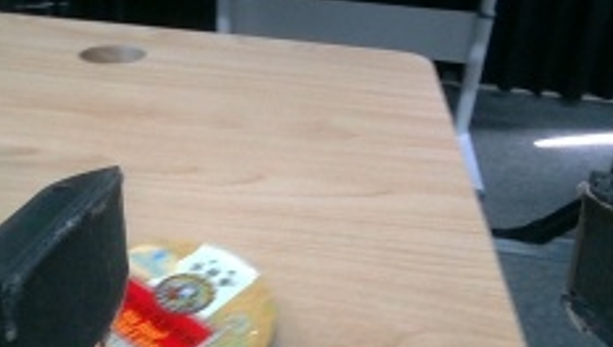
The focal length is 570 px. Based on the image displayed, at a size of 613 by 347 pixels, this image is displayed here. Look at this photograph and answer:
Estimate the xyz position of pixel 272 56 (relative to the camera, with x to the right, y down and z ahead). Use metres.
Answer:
(-0.028, -0.095, 0.465)

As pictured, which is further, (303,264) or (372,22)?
(372,22)

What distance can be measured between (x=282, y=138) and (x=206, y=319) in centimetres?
17.7

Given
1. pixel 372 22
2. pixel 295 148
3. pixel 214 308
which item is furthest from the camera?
pixel 372 22

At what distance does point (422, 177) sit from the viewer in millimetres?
304

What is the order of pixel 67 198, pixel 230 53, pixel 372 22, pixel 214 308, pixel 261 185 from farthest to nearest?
1. pixel 372 22
2. pixel 230 53
3. pixel 261 185
4. pixel 214 308
5. pixel 67 198

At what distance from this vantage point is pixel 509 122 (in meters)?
1.947

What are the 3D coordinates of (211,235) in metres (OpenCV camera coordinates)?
(-0.040, 0.026, 0.241)

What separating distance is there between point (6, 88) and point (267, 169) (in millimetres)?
191

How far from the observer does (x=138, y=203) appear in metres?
0.256

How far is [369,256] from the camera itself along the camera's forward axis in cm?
23.7

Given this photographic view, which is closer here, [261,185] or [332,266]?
[332,266]

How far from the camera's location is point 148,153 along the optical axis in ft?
0.978

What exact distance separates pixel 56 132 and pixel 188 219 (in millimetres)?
114

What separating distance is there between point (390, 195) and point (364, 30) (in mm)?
1411

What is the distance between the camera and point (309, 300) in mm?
210

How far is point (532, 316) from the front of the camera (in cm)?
114.7

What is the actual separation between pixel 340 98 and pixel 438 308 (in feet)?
0.687

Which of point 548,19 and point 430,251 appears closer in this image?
point 430,251

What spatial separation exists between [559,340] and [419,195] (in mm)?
963

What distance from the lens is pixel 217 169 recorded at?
0.290 m

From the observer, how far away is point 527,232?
1.325m

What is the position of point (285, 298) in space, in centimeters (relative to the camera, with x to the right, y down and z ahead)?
(-0.8, 4.6, 21.0)
